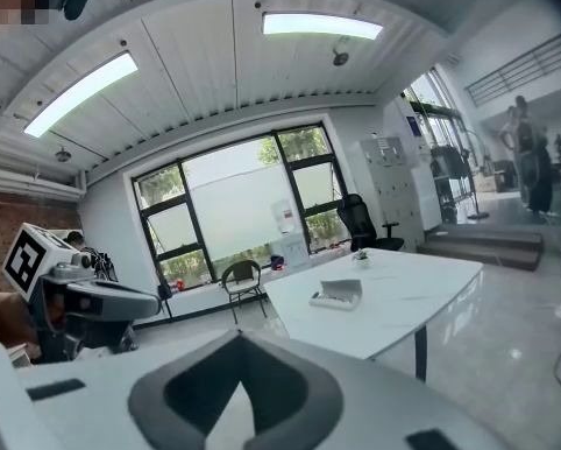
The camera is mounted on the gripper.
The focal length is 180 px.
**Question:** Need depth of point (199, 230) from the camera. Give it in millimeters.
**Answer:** 2634 mm

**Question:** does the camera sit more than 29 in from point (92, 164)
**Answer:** yes

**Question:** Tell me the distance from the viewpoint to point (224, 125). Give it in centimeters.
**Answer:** 242.8 cm

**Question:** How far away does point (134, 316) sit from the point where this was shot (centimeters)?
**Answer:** 12.6 cm

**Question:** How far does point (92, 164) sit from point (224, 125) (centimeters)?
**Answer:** 225.2 cm

